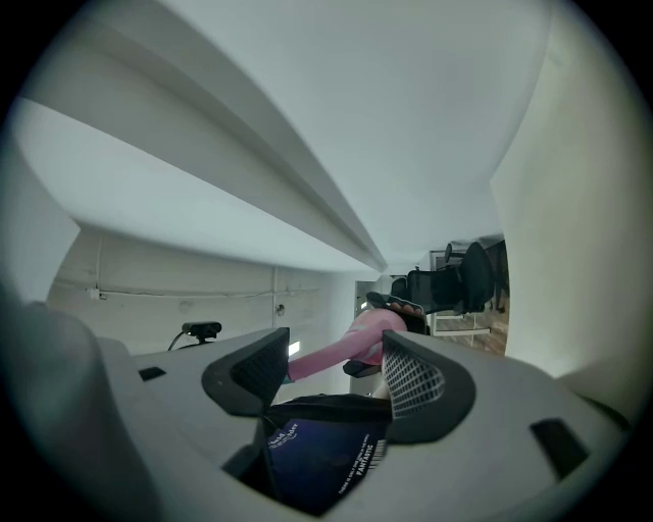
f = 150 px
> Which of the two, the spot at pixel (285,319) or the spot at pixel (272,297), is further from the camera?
the spot at pixel (285,319)
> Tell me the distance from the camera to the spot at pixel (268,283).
2.67 m
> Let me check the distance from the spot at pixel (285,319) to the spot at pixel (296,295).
0.65 m
